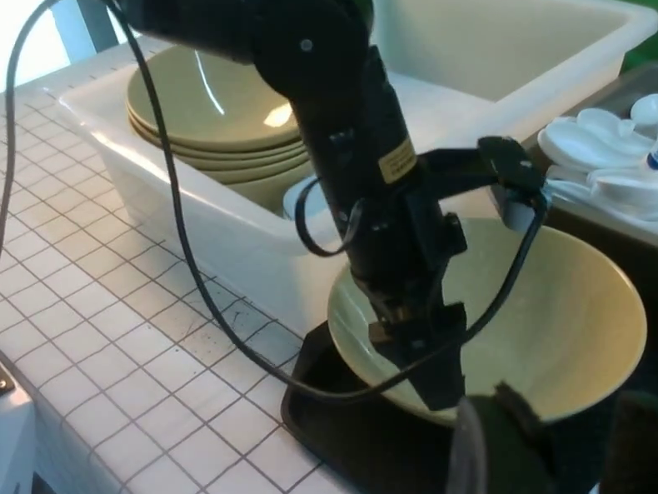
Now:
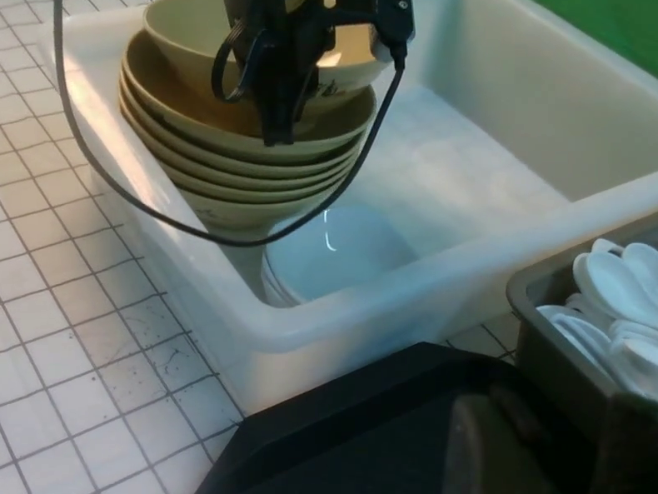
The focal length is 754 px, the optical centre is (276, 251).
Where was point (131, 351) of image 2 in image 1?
[200, 323]
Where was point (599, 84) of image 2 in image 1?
[522, 10]
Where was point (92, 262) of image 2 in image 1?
[148, 273]
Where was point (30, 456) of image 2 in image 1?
[143, 414]
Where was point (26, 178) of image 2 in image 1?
[77, 231]
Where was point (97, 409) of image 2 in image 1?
[187, 369]
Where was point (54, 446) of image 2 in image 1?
[160, 403]
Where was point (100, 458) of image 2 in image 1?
[200, 401]
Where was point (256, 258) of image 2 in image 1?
hidden
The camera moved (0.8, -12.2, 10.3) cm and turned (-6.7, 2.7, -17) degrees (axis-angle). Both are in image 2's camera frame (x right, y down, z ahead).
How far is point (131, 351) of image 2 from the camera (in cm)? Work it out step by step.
Match in image 1: (200, 323)
Lens distortion: small
With the camera's turn undone = (200, 323) rotated by (6.7, -2.7, 17) degrees = (160, 205)
Disparity in y = 205 - 351 = -146 px
Pixels from centre = 205 - 251 = -46 px
Depth = (focal length * move down - pixels from centre * move ahead) / disparity = (754 * (-12.2) - (-46) * 10.3) / (-146) = (-9198.8 - (-473.8)) / (-146) = -8725 / (-146) = 59.8 cm
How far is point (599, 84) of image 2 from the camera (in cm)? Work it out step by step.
Match in image 1: (522, 10)
Lens distortion: small
With the camera's turn undone = (522, 10) rotated by (6.7, -2.7, 17) degrees = (566, -4)
Disparity in y = -4 - 84 = -88 px
Pixels from centre = -4 - 251 = -255 px
Depth = (focal length * move down - pixels from centre * move ahead) / disparity = (754 * (-12.2) - (-255) * 10.3) / (-88) = (-9198.8 - (-2626.5)) / (-88) = -6572.3 / (-88) = 74.7 cm
